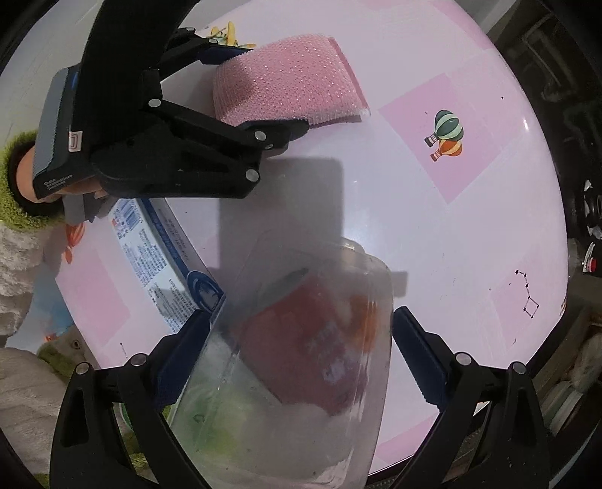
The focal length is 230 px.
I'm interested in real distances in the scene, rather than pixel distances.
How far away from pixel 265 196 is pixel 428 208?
14.5 cm

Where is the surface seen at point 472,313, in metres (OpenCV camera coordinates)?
(0.184, 0.069, 0.186)

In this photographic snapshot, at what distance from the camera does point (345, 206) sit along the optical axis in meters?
0.188

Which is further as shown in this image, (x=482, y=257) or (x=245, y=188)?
(x=482, y=257)

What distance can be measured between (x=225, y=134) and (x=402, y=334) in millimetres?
145

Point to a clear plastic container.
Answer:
[320,376]

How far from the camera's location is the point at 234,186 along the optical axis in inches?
4.77

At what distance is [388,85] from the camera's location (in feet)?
0.551

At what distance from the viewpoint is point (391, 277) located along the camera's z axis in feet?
0.626

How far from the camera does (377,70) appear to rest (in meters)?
0.166

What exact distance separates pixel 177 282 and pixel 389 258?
188 millimetres

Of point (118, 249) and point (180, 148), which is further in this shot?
point (118, 249)

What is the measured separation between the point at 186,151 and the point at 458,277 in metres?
0.242

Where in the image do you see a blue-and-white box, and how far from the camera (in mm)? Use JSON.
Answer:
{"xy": [166, 263], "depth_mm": 185}

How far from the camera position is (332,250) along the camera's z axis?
192 millimetres

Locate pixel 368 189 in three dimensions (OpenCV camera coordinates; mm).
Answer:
(59, -50, 184)

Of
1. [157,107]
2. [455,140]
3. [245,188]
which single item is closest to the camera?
[157,107]

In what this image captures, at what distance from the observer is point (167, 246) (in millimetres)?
187

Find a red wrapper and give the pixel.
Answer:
[312, 350]

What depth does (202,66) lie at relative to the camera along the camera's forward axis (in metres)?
0.179
